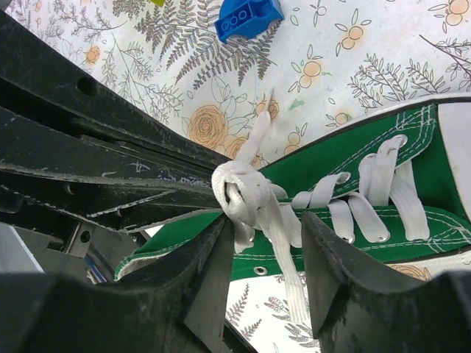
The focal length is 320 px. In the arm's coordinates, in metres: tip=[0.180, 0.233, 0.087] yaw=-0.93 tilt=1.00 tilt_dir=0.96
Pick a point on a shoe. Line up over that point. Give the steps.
Shoe: at (438, 180)
Going straight down, the gripper lands at: (271, 218)
Error right in the picture ≈ 0.073 m
Error up in the picture ≈ 0.018 m
Picture right, in the arm's axes = (cos(yaw), sin(yaw)) = (cos(-0.93), sin(-0.93)) = (0.598, -0.802)
Picture up, in the arm's axes = (-sin(yaw), cos(yaw)) = (0.802, 0.598)
Move = error right · picture right + error up · picture up = 0.073 · (0.598, -0.802) + 0.018 · (0.802, 0.598) = (0.058, -0.048) m
New position = tip + move = (0.180, 0.233) + (0.058, -0.048) = (0.238, 0.185) m
Distance to move = √(0.058² + (-0.048)²) = 0.075 m
Lined up before moving (within 0.02 m)? 0.075 ≥ 0.02, so no
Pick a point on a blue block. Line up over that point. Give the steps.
Blue block: at (246, 16)
Going straight down, the gripper lands at: (271, 218)
Error right in the picture ≈ -0.046 m
Error up in the picture ≈ 0.143 m
Picture right, in the arm's axes = (cos(yaw), sin(yaw)) = (cos(-0.93), sin(-0.93)) = (0.598, -0.802)
Picture up, in the arm's axes = (-sin(yaw), cos(yaw)) = (0.802, 0.598)
Move = error right · picture right + error up · picture up = -0.046 · (0.598, -0.802) + 0.143 · (0.802, 0.598) = (0.087, 0.122) m
New position = tip + move = (0.180, 0.233) + (0.087, 0.122) = (0.267, 0.355) m
Distance to move = √(0.087² + 0.122²) = 0.150 m
Lined up before moving (within 0.02 m)? 0.150 ≥ 0.02, so no
